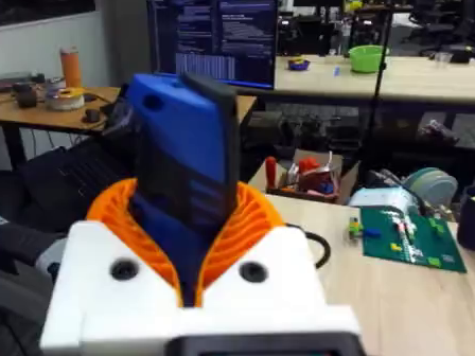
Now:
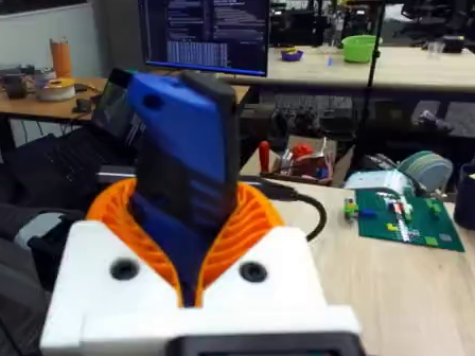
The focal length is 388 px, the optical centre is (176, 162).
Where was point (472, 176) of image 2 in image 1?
[474, 198]
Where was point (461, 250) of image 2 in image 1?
[464, 271]
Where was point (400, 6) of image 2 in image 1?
[407, 14]
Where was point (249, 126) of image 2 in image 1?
[255, 135]
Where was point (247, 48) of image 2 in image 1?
[255, 62]
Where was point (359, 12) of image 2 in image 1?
[367, 22]
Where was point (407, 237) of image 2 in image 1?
[410, 258]
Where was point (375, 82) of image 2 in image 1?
[382, 93]
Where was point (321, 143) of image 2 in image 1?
[327, 158]
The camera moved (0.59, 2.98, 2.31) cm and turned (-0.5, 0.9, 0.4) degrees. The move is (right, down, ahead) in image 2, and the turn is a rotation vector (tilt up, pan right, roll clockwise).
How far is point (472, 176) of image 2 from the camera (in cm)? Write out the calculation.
Same point in image 1: (474, 198)
Lens distortion: small
With the camera's turn undone = (474, 198) rotated by (0.5, -0.9, -0.4) degrees = (464, 192)
Parallax in y = 192 − 176 = 16 px
Pixels from centre = 192 − 162 = 30 px
Depth = (focal length × move down − pixels from centre × move ahead) ÷ parallax = (388 × 2.98 − 30 × 2.31) ÷ 16 = (1156.24 − 69.3) ÷ 16 = 1086.94 ÷ 16 = 67.9 cm
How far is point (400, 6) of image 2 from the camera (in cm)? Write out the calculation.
Same point in image 1: (407, 14)
Lens distortion: small
With the camera's turn undone = (407, 14) rotated by (0.5, -0.9, -0.4) degrees = (399, 10)
Parallax in y = 10 − 6 = 4 px, too small to triangulate
Depth by eye ≈ 609.9 cm
